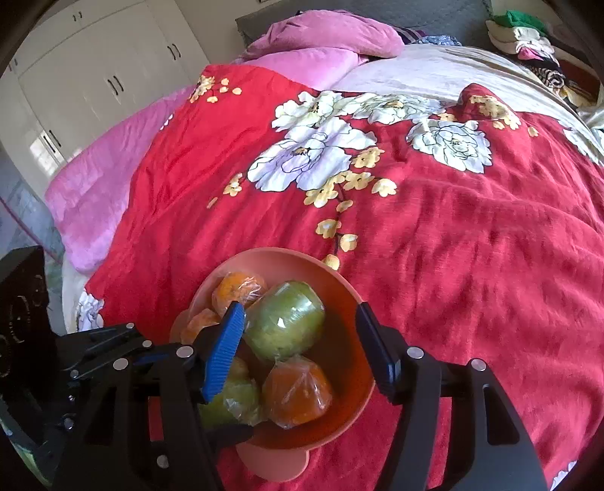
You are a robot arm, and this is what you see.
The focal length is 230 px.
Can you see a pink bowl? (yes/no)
yes
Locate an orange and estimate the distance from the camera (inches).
(298, 393), 4 inches
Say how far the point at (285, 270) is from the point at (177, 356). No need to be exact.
roughly 4 inches
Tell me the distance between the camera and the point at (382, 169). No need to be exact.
roughly 8 inches
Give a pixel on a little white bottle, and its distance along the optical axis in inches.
I don't see the little white bottle anywhere in the frame.
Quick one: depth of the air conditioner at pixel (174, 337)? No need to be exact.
I'd need a view that shows the air conditioner, and this one doesn't.
